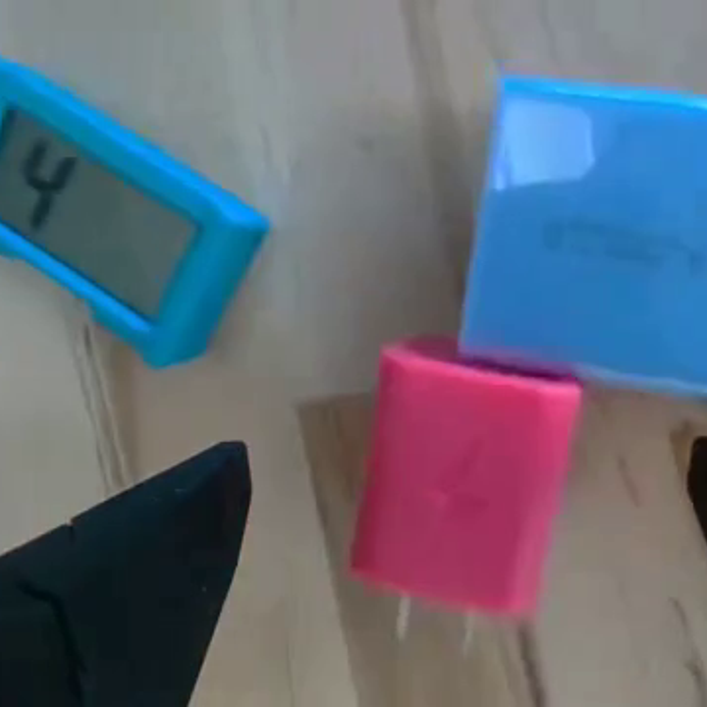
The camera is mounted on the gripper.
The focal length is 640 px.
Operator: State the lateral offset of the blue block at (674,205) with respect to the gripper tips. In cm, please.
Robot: Right: 2.7 cm
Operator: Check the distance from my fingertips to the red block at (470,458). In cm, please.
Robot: Approximately 1.0 cm
